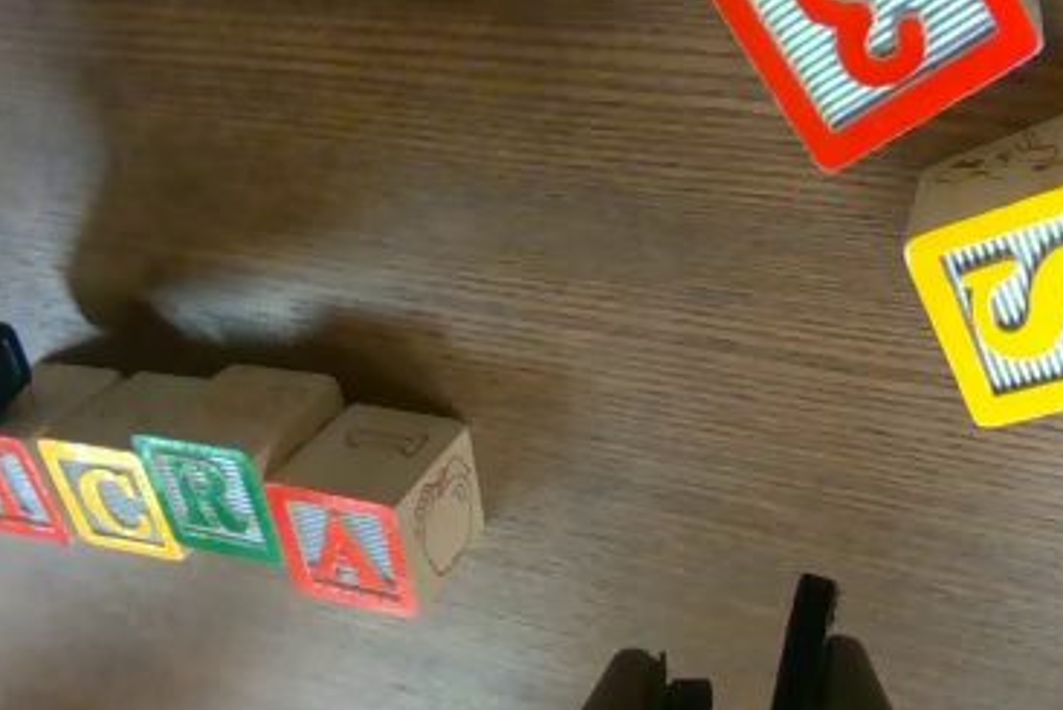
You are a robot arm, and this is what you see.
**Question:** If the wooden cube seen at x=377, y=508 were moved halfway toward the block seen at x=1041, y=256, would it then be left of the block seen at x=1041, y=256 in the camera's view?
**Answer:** yes

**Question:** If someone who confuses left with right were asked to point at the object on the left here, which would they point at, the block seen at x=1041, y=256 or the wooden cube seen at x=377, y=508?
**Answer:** the block

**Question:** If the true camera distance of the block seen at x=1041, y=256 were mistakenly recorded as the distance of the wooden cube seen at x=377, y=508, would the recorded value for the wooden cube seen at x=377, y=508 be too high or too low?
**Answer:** too low

